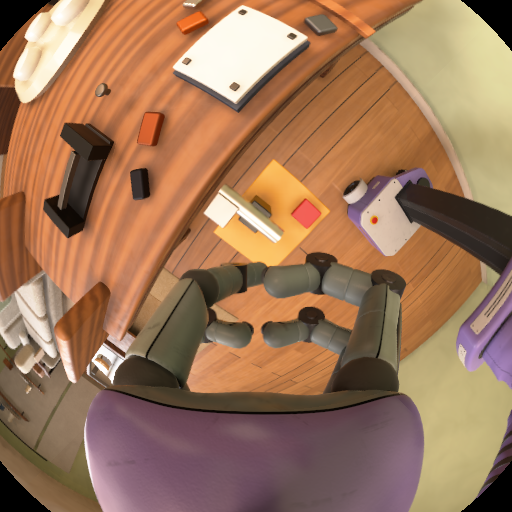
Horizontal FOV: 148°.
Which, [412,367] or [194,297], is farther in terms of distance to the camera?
[412,367]

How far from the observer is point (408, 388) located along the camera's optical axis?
138.1 centimetres

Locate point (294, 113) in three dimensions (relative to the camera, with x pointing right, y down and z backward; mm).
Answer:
(202, -747, -836)

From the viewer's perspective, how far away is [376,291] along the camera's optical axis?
66 mm

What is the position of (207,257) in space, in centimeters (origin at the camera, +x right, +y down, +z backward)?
(-30.5, 0.9, -121.8)

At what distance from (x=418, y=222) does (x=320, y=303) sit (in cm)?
85.7

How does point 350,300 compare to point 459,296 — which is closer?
point 350,300

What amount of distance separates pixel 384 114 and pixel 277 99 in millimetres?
1068

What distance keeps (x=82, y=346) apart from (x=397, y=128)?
1728 millimetres

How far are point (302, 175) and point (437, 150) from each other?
1.044 meters

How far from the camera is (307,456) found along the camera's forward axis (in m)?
0.017

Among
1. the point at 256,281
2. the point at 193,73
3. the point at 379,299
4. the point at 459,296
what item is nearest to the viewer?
the point at 379,299

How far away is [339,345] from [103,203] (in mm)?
455

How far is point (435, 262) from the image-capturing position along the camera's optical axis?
114.9 cm

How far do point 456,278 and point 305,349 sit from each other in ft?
5.479

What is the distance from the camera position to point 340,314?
1.377 m

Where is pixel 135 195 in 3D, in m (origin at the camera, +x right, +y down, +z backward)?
(-0.207, -0.104, -0.285)

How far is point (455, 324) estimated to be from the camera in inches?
51.92

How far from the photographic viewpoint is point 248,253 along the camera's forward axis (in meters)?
0.328

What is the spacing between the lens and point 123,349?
148.2cm

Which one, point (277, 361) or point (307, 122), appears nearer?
point (307, 122)

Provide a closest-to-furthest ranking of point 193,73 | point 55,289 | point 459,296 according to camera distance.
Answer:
point 193,73
point 55,289
point 459,296

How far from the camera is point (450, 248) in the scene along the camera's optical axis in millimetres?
1086
